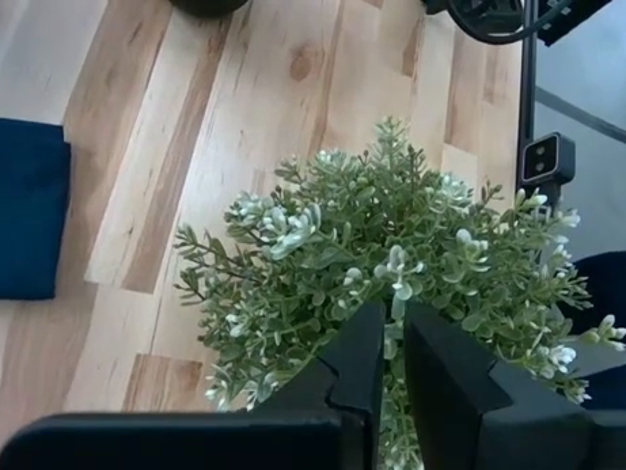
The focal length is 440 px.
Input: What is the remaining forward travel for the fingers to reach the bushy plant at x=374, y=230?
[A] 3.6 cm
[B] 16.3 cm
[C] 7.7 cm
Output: C
